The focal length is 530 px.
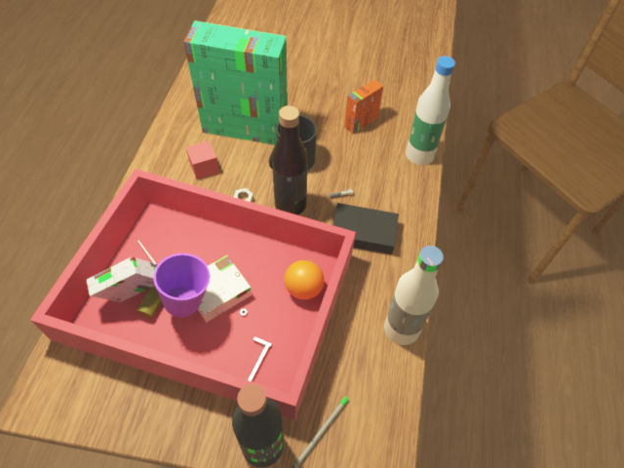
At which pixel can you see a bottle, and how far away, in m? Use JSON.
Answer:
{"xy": [413, 298], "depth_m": 0.731}

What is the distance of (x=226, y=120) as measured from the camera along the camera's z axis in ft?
3.456

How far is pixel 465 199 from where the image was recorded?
1.974m

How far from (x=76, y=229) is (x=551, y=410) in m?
1.732

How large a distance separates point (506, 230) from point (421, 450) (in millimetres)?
902

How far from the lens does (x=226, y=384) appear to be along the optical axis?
0.744 m

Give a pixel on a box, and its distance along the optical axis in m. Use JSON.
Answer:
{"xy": [123, 280], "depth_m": 0.809}

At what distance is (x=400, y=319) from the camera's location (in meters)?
0.786

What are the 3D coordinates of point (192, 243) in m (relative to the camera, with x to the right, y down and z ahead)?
(-0.209, 0.016, 0.948)

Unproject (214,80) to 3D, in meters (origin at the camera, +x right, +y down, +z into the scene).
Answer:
(-0.176, -0.278, 0.974)

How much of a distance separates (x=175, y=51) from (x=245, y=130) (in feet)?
5.503

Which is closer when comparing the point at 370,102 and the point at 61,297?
the point at 61,297

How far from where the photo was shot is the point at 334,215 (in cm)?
95.6

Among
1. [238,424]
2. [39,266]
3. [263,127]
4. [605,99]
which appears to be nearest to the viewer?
[238,424]

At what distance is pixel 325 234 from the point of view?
0.893 m

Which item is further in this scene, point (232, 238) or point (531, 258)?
point (531, 258)

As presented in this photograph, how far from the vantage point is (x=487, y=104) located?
2.397 metres

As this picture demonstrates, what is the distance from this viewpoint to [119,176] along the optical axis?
2.108 m

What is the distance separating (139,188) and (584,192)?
1255 mm
